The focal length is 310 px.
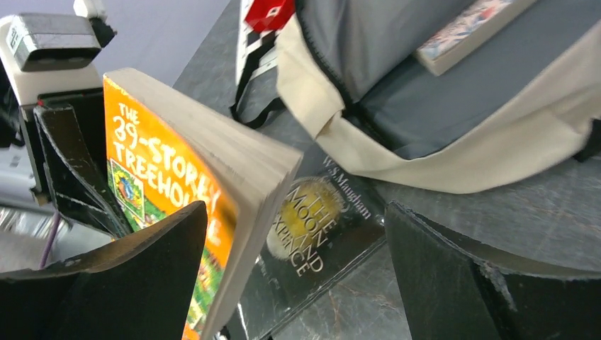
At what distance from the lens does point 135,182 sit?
207 millimetres

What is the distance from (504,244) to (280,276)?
8.79 inches

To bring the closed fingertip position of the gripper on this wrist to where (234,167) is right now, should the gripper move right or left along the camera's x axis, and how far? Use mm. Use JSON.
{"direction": "left", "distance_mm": 31}

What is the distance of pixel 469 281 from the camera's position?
0.246ft

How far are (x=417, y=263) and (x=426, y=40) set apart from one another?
29.0 cm

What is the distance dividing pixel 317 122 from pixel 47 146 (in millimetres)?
263

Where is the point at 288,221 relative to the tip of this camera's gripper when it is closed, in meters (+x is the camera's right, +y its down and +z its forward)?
(-0.011, 0.044, 0.219)

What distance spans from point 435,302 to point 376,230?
0.217m

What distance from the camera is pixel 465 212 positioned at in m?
0.282

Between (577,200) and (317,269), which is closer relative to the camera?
(577,200)

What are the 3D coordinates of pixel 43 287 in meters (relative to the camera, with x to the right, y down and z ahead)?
(-0.045, 0.021, 0.053)

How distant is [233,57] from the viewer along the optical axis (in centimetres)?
61.5

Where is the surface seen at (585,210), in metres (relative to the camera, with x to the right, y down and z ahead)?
(0.222, 0.031, 0.236)

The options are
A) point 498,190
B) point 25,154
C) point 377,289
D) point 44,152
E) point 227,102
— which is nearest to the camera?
point 44,152

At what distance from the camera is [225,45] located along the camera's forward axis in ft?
2.142

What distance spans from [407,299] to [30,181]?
539mm

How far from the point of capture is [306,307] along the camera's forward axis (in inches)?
13.13

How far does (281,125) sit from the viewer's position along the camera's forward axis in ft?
1.520

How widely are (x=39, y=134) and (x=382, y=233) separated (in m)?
0.297

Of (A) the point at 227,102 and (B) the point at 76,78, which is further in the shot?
(A) the point at 227,102

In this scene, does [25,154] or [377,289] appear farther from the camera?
[25,154]

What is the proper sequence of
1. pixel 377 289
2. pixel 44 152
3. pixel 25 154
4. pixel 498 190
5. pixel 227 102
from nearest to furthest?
pixel 44 152 → pixel 498 190 → pixel 377 289 → pixel 25 154 → pixel 227 102

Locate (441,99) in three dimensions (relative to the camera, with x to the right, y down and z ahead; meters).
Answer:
(0.155, -0.078, 0.332)

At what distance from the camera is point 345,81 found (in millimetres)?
328

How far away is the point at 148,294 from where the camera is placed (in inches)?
3.54

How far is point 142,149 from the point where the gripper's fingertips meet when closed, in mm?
107

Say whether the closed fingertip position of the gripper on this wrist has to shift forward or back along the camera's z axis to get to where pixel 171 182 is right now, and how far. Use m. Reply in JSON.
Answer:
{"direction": "forward", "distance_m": 0.031}
